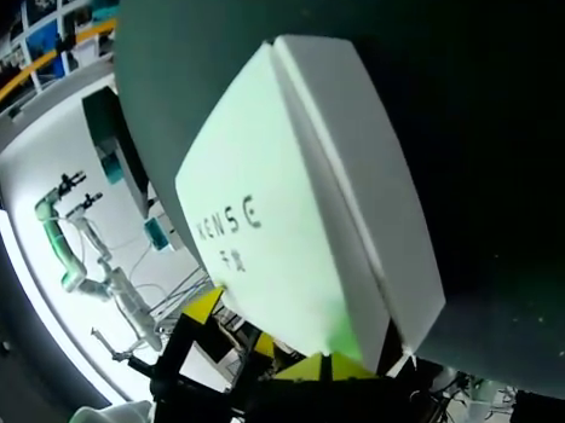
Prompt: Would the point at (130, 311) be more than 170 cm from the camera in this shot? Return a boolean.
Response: false

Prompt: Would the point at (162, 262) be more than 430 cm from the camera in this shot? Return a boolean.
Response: false

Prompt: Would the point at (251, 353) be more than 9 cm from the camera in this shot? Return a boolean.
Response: true

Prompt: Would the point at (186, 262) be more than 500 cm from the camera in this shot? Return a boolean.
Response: false

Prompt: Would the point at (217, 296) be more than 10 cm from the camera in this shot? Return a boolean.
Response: true

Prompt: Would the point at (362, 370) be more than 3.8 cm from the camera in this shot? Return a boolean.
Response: true

